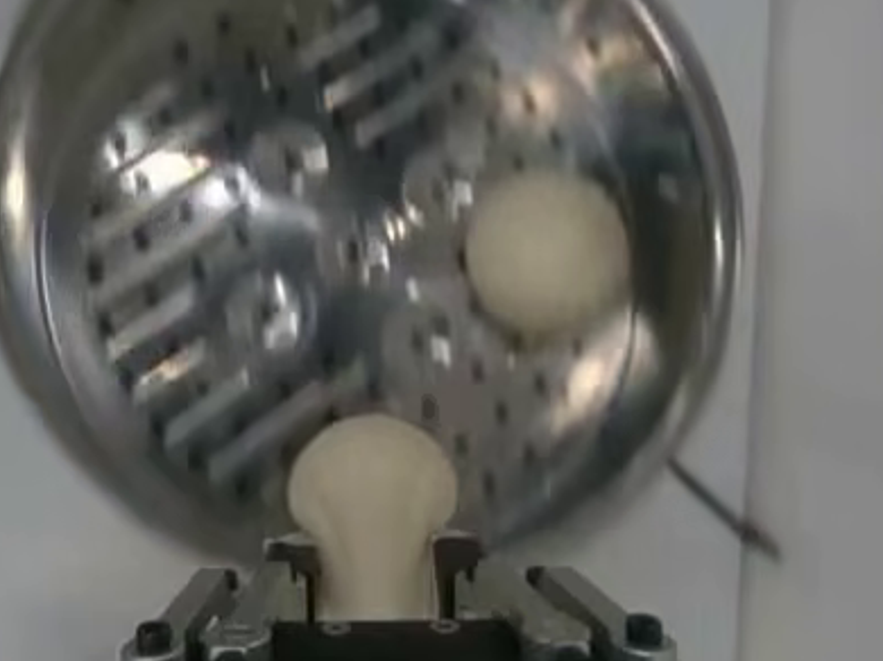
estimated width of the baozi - 7 centimetres
